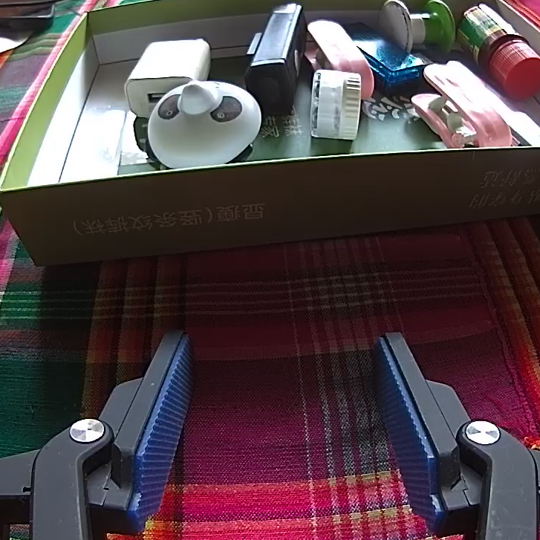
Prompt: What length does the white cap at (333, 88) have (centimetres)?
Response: 2.7 cm

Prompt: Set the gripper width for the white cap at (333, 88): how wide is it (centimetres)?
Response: 1.9 cm

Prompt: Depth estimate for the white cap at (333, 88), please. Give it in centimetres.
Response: 16.8 cm

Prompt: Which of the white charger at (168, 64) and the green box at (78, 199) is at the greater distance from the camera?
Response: the white charger

